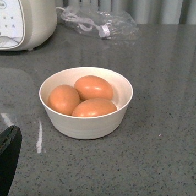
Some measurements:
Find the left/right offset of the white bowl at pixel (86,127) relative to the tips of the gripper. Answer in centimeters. 1 centimeter left, more or less.
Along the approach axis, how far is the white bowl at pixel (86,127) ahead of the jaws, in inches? Roughly 4 inches.
